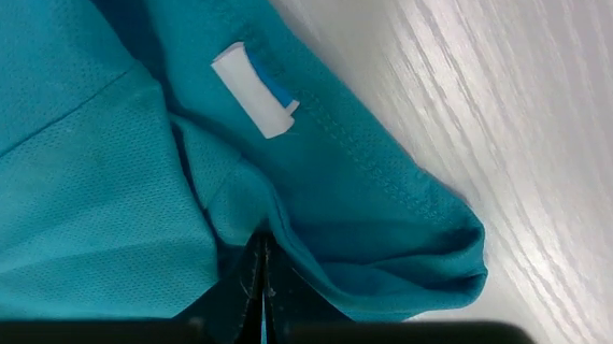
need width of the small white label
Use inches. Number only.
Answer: 0.4
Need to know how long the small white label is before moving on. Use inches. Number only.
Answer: 1.1
